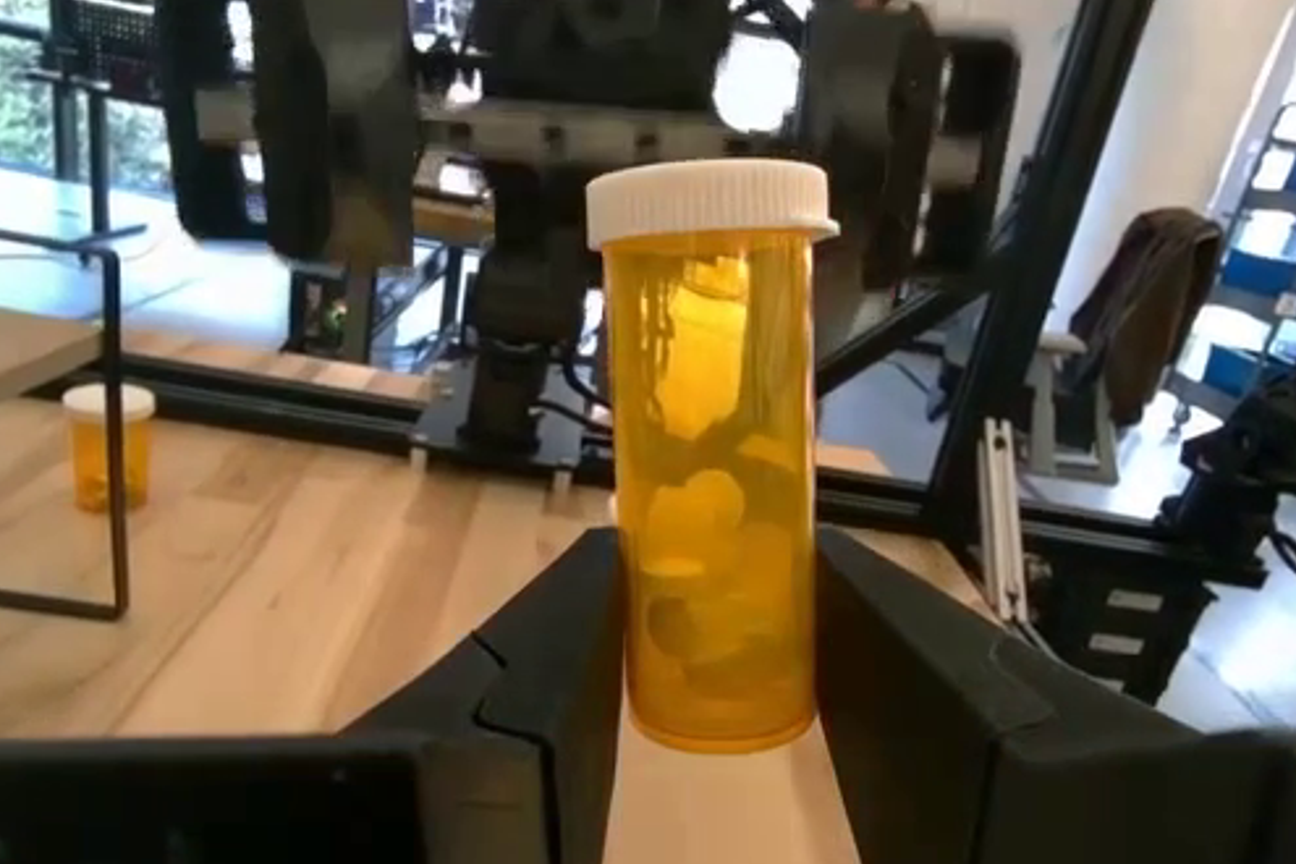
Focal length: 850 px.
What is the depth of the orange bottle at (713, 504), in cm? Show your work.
True span ≈ 6.4 cm
Edge pixels: (713, 161), (713, 752)
Span in pixels = 752 − 161 = 591 px
Distance = focal length × true span / span in pixels = 850 × 6.4 / 591 = 9.2 cm
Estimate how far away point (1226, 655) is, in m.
2.385
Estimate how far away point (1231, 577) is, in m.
0.693
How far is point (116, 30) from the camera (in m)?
3.553
